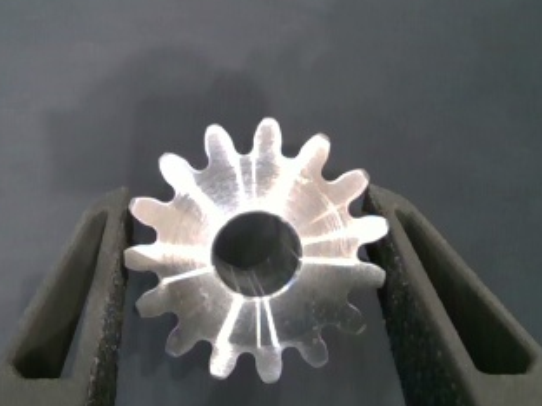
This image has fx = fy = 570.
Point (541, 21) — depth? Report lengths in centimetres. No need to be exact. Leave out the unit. 17
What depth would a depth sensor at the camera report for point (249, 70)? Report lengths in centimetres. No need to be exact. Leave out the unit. 16
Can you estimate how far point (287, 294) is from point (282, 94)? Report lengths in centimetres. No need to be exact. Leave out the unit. 7
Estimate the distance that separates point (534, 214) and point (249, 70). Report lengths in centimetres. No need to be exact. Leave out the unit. 9
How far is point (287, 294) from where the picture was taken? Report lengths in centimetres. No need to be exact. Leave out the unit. 10
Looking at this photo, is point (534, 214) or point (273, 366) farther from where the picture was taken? point (534, 214)
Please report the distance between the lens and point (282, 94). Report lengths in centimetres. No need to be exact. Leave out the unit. 16
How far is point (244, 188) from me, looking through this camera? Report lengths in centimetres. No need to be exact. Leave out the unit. 10
